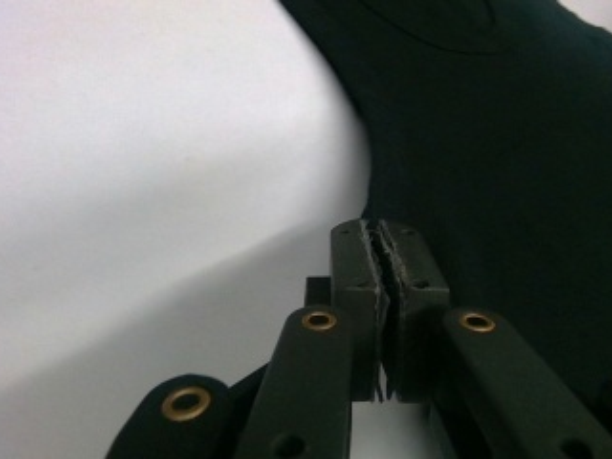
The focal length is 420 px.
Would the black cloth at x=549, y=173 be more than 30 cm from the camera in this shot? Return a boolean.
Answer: false
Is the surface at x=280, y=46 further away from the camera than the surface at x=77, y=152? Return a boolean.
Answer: true
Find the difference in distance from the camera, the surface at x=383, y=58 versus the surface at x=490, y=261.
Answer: approximately 4.8 cm
